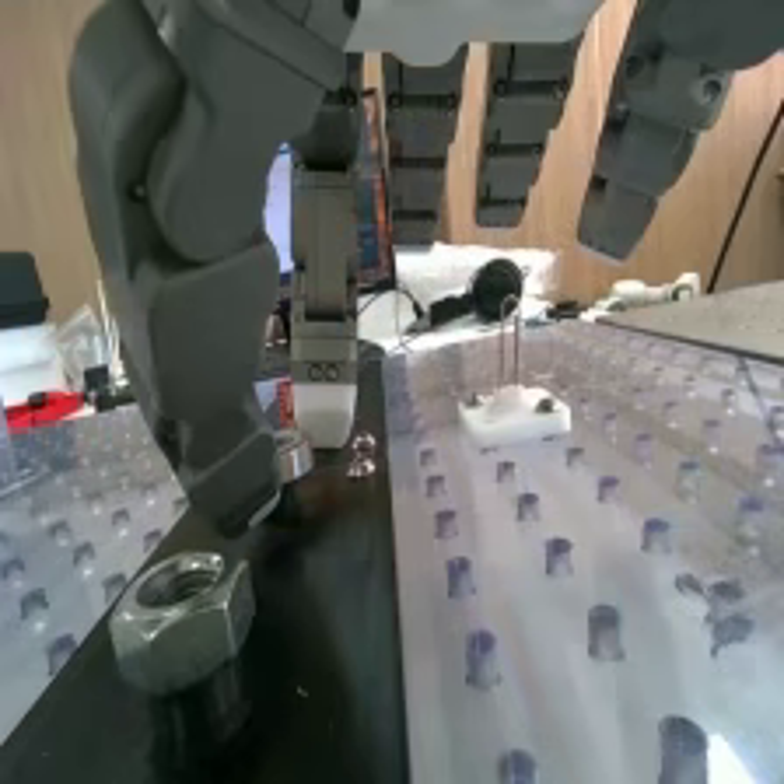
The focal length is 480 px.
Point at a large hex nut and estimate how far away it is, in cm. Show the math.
Location: (187, 617)
Endpoints: (164, 560), (203, 676)
Size in pixels = √((203 - 164)² + (676 - 560)²) = 122 px
Physical size ≈ 1.8 cm
Distance from the camera = focal length × physical size / size in pixels = 480 × 1.8 / 122 = 7.1 cm
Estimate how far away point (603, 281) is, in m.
2.610
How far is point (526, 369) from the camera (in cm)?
29.1
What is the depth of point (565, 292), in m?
2.590
